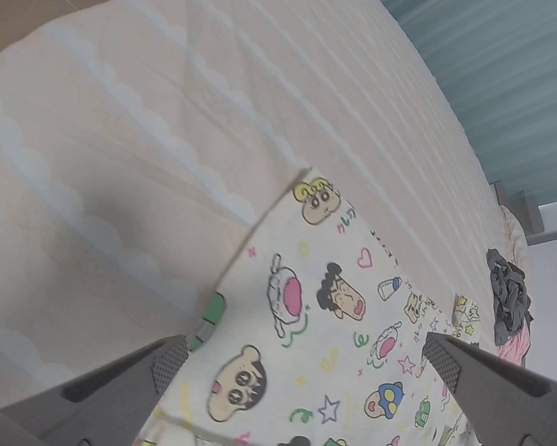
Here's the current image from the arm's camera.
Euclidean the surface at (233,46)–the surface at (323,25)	9.3 in
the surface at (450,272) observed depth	16.3 in
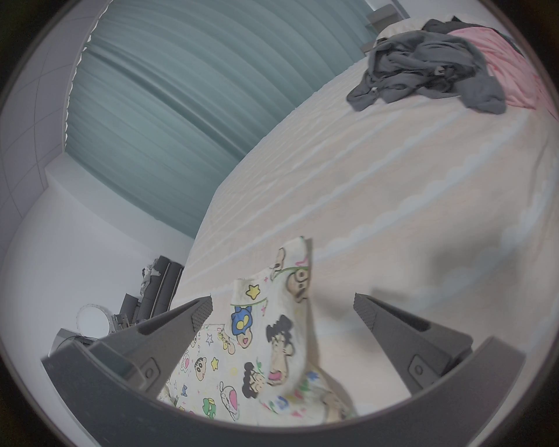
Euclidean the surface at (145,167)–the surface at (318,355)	82.7 in
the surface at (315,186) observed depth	9.3 in
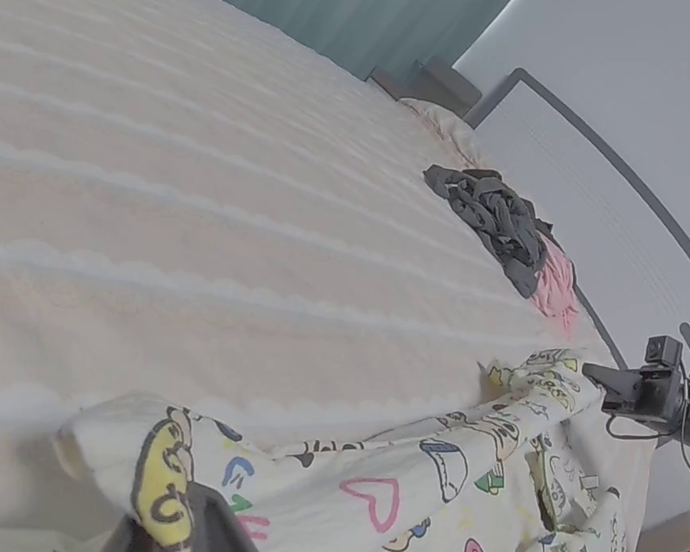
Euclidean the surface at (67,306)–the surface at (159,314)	1.9 in
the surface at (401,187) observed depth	27.3 in
